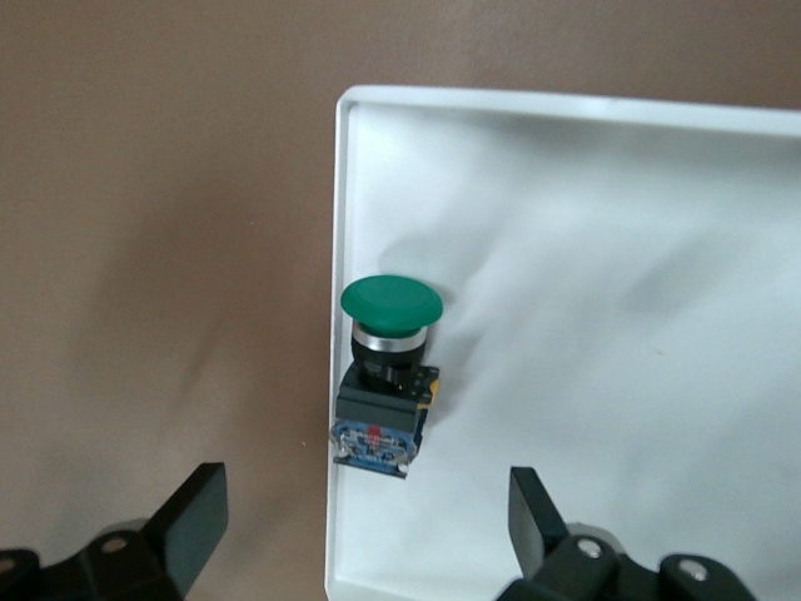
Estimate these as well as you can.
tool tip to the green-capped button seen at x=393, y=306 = 60 mm
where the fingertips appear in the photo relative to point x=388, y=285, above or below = below
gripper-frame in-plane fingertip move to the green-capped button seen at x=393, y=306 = 7 mm to the right; 57 mm up
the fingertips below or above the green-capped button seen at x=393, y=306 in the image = below
